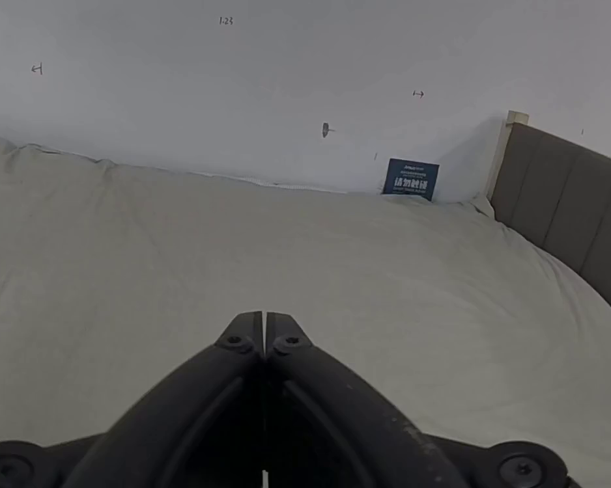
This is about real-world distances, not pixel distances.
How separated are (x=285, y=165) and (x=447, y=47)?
2.077ft

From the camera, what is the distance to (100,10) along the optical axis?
83.4 cm

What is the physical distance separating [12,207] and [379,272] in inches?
30.86

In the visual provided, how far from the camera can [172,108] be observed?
1006 mm

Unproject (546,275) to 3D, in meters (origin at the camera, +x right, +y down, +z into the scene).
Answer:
(0.543, 0.099, 0.738)

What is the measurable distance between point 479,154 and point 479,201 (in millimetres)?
167

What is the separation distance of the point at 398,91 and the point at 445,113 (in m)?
0.178

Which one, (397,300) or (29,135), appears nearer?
(397,300)

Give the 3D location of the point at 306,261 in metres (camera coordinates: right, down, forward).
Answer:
(0.002, 0.035, 0.716)

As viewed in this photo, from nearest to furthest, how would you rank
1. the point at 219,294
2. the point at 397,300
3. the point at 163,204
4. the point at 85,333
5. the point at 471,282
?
the point at 85,333
the point at 219,294
the point at 397,300
the point at 471,282
the point at 163,204

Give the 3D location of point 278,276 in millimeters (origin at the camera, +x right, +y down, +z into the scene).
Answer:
(-47, 58, 662)

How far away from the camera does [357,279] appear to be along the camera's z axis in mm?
690

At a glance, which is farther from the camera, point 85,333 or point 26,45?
point 26,45

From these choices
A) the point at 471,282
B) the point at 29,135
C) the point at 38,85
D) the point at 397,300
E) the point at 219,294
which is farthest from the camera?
the point at 29,135

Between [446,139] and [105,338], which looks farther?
[446,139]

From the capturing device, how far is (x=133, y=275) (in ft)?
1.869

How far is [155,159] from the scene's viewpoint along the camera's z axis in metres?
1.075

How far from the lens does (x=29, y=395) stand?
0.331 meters

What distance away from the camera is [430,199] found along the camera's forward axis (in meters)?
1.213

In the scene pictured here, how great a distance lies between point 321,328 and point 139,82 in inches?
35.04

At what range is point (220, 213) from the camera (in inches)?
33.05

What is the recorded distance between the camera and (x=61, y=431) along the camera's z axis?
314 millimetres

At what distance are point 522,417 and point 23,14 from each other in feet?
5.222
